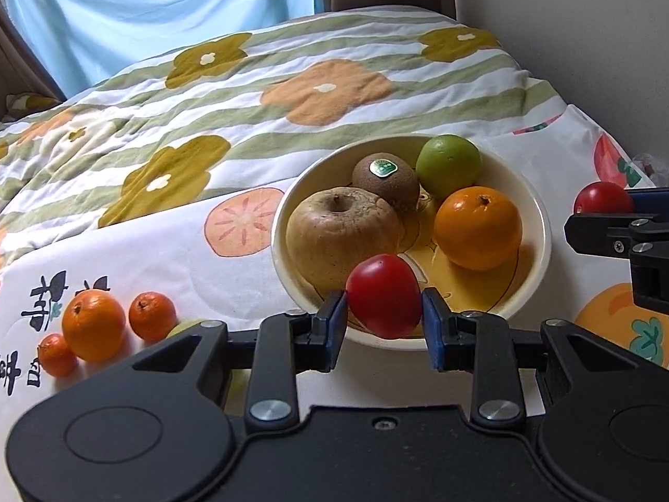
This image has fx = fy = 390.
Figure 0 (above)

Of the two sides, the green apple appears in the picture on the right.
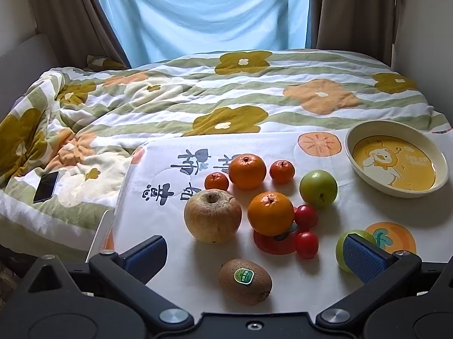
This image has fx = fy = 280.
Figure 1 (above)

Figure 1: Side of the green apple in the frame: right.
